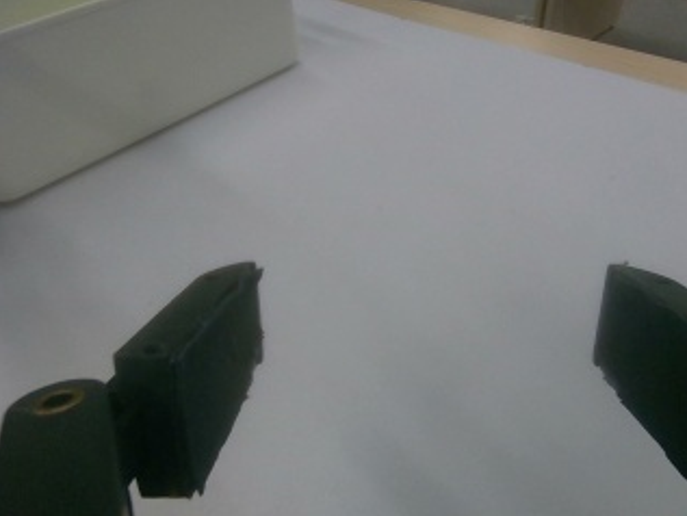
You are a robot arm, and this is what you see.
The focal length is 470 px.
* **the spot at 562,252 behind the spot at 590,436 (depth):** 64 millimeters
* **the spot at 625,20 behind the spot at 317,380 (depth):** 1763 millimeters
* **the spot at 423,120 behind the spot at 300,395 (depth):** 137 millimeters
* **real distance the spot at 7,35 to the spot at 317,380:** 262 millimeters
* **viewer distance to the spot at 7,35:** 281 millimeters
